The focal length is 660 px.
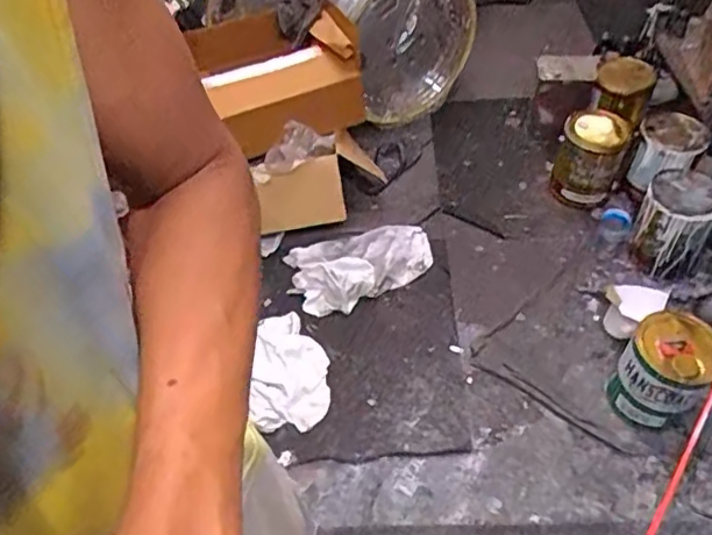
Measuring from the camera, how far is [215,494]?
29.4cm

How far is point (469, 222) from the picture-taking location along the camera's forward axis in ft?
5.530

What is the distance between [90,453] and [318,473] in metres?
1.002

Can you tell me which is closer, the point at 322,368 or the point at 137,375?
the point at 137,375

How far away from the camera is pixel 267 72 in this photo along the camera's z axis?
1.770 m

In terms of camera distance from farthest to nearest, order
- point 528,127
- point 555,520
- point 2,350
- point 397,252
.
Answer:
point 528,127 → point 397,252 → point 555,520 → point 2,350

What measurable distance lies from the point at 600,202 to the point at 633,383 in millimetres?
592

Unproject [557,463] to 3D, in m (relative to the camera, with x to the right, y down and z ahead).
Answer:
(0.403, 0.391, 1.312)

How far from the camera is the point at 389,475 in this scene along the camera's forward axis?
1.284 m

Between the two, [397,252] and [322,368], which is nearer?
[322,368]

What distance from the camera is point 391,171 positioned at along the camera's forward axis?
73.83 inches

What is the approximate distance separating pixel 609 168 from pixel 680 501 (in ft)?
2.692

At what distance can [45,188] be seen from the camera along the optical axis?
26.8cm

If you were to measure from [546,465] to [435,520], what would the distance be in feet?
0.841

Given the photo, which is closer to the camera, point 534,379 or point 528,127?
point 534,379

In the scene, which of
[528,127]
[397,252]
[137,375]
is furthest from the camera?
[528,127]

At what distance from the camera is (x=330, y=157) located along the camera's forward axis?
63.68 inches

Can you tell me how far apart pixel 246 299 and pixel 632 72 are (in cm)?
176.3

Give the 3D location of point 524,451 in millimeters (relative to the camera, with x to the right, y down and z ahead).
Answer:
(341, 374, 1333)

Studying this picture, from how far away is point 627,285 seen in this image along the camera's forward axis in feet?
4.788

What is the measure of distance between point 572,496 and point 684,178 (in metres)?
0.765

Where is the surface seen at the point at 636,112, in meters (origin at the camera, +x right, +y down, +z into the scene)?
(0.769, -0.425, 1.800)

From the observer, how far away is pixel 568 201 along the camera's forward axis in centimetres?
174.4
